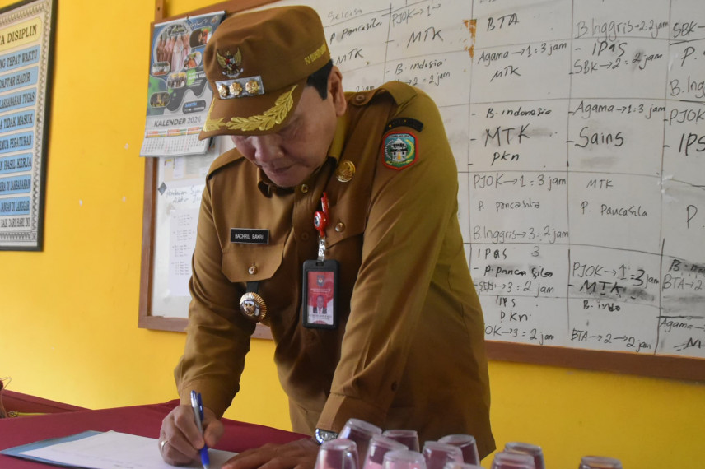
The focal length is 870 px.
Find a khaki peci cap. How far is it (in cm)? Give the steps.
Pixel: (260, 68)
Edges: (206, 137), (306, 6)
Size in pixels = √((306 - 206)² + (137 - 6)²) = 165 px
Real size ≈ 23.5 cm
Depth = focal length × real size / size in pixels = 870 × 23.5 / 165 = 123.9 cm
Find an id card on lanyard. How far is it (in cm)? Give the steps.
Pixel: (319, 280)
Edges: (318, 327), (324, 192)
Size in pixels = √((324 - 318)² + (327 - 192)²) = 135 px
Real size ≈ 21.0 cm
Depth = focal length × real size / size in pixels = 870 × 21.0 / 135 = 135.3 cm
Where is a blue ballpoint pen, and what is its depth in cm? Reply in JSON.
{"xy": [200, 424], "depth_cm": 117.8}
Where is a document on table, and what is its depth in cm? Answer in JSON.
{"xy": [123, 458], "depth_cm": 115.7}
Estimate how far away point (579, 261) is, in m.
1.84
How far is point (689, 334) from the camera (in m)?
1.70
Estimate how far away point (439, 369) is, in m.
1.38
